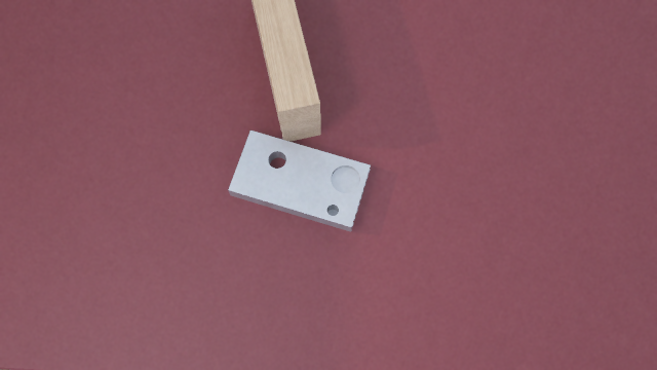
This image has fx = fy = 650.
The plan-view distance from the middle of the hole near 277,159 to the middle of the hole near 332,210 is 10 cm.
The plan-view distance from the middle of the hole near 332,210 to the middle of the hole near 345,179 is 4 cm.
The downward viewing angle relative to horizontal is 73°.
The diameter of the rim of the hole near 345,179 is 4 cm.
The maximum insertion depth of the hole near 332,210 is 2 cm.
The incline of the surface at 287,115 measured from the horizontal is 89°.
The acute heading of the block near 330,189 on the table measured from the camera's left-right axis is 17°.
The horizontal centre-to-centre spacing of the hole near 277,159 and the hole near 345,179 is 9 cm.
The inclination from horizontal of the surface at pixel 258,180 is 0°.
